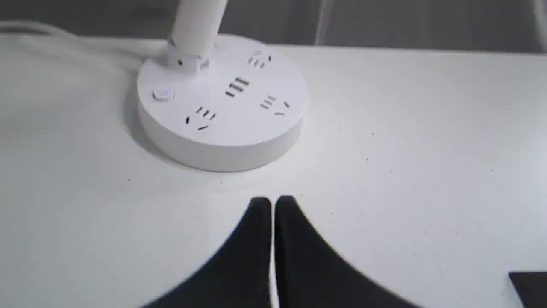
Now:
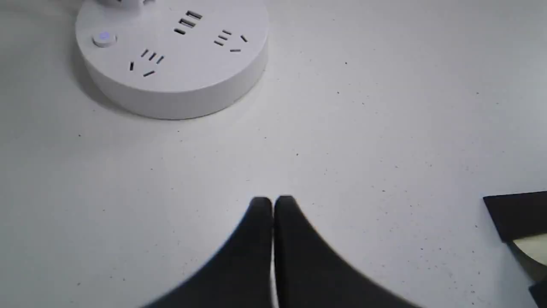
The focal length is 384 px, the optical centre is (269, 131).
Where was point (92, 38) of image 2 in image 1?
[153, 93]
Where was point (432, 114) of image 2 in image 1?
[452, 185]
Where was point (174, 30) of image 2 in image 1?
[225, 92]
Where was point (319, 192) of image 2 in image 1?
[353, 250]
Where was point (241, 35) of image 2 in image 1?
[284, 101]
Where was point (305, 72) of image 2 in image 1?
[335, 139]
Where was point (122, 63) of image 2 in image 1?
[179, 117]
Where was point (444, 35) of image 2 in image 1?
[457, 116]
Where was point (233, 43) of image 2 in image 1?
[277, 107]
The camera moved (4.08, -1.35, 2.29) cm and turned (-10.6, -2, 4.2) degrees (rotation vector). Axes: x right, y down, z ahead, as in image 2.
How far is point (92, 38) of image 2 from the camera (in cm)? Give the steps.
Match in image 1: (153, 93)
Lens distortion: small
With the camera's turn undone = (153, 93) rotated by (10.6, 2, -4.2) degrees = (159, 28)
Parallax in x = 159 - 92 = 67 px
Pixels from centre = 159 - 269 = -110 px
Depth = (focal length × move right - pixels from centre × move ahead) / parallax = (384 × 4.08 - (-110) × 2.29) / 67 = (1566.72 - (-251.9)) / 67 = 1818.62 / 67 = 27.1 cm
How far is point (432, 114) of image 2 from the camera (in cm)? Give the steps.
Match in image 1: (452, 185)
Lens distortion: small
With the camera's turn undone = (452, 185) rotated by (10.6, 2, -4.2) degrees = (469, 100)
Parallax in x = 469 - 432 = 37 px
Pixels from centre = 469 - 269 = 200 px
Depth = (focal length × move right - pixels from centre × move ahead) / parallax = (384 × 4.08 - 200 × 2.29) / 37 = (1566.72 - 458) / 37 = 1108.72 / 37 = 30.0 cm
